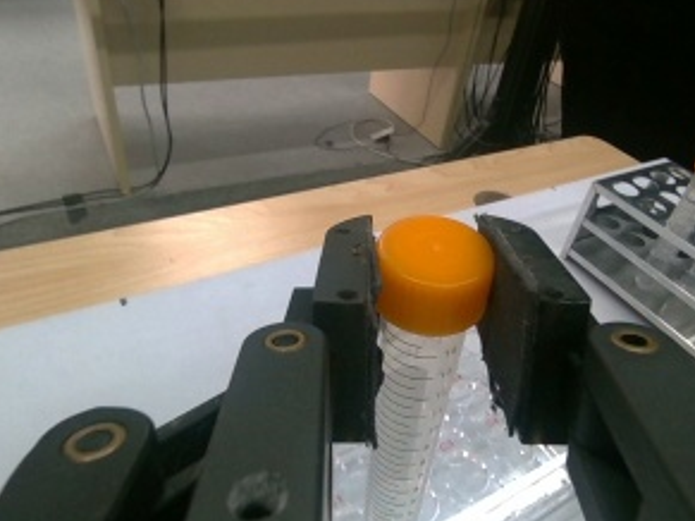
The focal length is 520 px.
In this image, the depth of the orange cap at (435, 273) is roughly 3.4 in.
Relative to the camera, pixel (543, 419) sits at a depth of 3.2 in.
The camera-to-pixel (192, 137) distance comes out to 75.6 in.
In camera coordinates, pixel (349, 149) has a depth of 78.6 in.
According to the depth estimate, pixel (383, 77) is 88.0 in from the camera.
